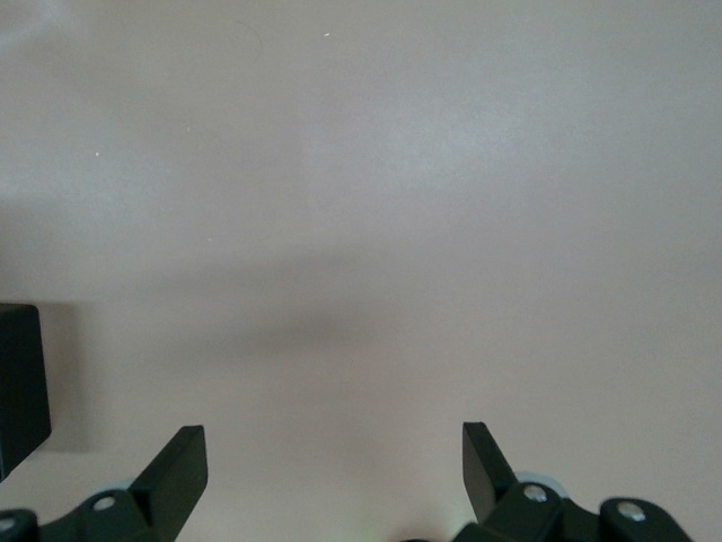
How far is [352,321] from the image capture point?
2.135 ft

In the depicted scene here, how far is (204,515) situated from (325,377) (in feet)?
1.080

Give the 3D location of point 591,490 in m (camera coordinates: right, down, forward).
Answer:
(0.360, 0.344, 0.683)

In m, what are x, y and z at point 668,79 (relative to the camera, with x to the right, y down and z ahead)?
(0.398, -0.252, 0.565)

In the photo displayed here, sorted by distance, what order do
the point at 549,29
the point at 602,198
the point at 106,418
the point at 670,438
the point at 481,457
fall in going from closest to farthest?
the point at 481,457
the point at 549,29
the point at 602,198
the point at 670,438
the point at 106,418

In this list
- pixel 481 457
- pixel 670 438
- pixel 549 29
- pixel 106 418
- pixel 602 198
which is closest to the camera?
pixel 481 457

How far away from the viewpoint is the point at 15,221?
648 millimetres

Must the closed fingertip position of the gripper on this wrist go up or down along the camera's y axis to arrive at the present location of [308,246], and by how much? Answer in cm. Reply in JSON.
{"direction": "up", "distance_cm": 9.7}

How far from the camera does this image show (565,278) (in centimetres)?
62.2

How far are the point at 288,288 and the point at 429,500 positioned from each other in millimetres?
412

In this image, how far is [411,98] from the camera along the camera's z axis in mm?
587

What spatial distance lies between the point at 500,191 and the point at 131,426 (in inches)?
26.84

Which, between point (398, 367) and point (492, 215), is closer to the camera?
point (492, 215)

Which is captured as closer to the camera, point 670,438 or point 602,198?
point 602,198

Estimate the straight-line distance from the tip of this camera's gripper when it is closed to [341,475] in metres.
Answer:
0.601

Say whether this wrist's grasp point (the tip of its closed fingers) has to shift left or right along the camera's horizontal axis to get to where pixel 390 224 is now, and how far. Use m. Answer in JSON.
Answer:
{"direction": "right", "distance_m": 0.049}

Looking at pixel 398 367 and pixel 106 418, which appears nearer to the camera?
pixel 398 367

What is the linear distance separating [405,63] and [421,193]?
173 millimetres

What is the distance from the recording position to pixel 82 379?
0.694m

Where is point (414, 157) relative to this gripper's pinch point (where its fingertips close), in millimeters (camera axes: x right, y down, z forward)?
(81, -218, 438)

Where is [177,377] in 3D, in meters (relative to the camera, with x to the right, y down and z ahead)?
(-0.293, 0.165, 0.684)

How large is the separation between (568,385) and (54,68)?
868mm

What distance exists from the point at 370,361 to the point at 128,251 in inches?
15.72

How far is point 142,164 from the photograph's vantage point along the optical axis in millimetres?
622

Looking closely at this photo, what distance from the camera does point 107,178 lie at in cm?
62.9

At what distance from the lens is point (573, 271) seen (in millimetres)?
620

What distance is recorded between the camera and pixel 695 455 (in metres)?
0.662
